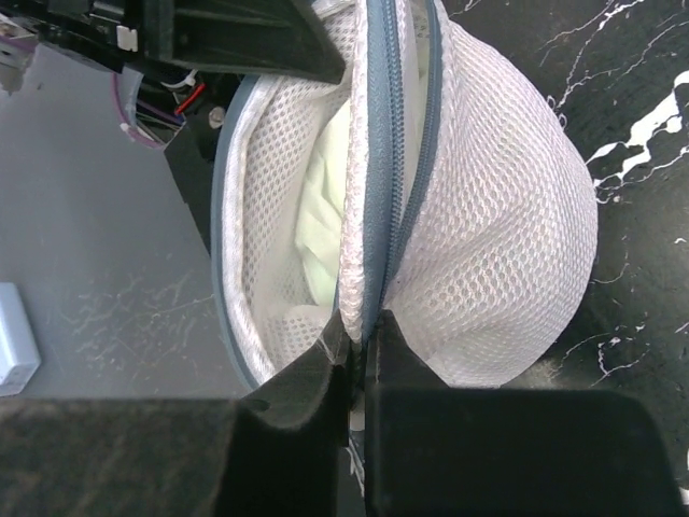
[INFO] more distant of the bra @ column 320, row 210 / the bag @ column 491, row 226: The bra.
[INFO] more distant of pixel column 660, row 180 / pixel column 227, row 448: Pixel column 660, row 180.
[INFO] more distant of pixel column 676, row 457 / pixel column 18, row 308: Pixel column 18, row 308.
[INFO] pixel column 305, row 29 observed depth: 20.3 cm.
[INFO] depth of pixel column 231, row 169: 18.8 cm.
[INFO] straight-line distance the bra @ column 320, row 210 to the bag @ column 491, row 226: 7.3 cm.
